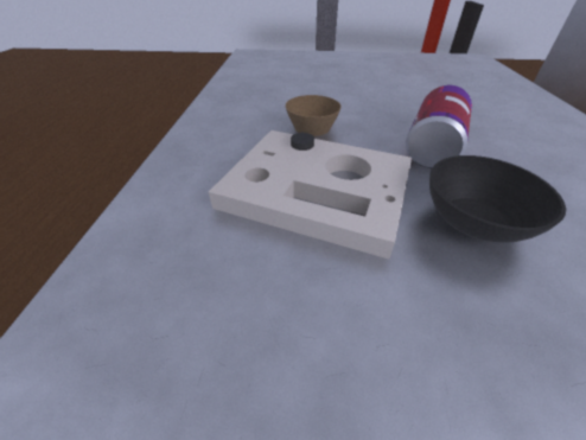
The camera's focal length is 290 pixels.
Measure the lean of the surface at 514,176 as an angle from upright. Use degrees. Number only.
16
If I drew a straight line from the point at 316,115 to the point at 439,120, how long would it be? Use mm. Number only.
195
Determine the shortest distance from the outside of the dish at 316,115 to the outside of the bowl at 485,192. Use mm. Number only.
160
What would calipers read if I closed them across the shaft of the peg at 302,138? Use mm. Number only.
29
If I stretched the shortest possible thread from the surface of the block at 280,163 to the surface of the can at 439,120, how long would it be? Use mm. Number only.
19
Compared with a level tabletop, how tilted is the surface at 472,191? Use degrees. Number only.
43
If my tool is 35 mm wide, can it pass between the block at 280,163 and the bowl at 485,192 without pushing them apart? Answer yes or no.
No.
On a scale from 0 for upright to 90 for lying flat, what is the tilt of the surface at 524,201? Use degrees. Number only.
33
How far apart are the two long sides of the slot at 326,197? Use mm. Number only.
27
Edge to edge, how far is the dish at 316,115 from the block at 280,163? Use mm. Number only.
33
